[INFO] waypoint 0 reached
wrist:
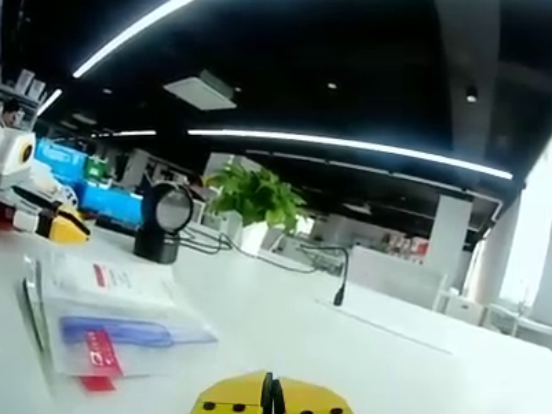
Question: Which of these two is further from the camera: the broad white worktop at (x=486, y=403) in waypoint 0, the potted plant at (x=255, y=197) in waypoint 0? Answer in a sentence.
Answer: The potted plant is further away.

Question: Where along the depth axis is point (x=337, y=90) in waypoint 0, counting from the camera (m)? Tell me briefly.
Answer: Depth: 3.23 m.

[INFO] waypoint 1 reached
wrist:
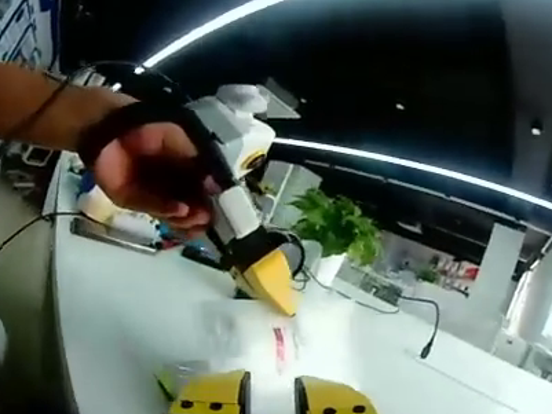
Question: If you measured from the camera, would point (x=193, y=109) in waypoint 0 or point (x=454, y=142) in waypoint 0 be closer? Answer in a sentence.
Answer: I'd say point (x=454, y=142) in waypoint 0.

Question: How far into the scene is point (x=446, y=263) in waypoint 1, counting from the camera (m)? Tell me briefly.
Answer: Depth: 4.32 m.

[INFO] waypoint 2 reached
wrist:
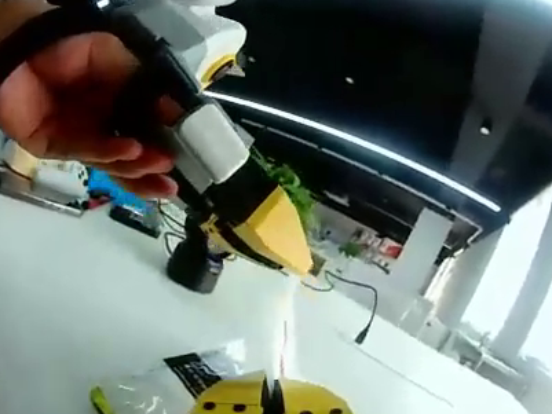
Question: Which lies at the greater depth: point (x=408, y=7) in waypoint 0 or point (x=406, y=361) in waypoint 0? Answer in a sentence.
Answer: Point (x=408, y=7) in waypoint 0 is further.

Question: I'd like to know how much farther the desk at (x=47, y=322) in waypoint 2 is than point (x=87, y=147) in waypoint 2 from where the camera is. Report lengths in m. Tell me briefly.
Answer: 0.04 m.

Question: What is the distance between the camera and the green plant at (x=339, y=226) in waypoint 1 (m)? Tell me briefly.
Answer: 0.96 m or so.

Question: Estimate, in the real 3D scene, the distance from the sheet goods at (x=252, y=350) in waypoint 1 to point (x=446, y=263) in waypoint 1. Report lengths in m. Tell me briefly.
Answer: Around 5.15 m, point to point.

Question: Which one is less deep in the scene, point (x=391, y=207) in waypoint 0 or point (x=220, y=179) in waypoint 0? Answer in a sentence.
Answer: That's point (x=220, y=179) in waypoint 0.

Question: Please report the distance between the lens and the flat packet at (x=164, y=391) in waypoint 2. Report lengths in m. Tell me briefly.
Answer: Somewhere near 0.14 m.

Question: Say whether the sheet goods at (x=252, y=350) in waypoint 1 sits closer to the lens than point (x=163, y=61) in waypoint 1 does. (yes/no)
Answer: Yes.

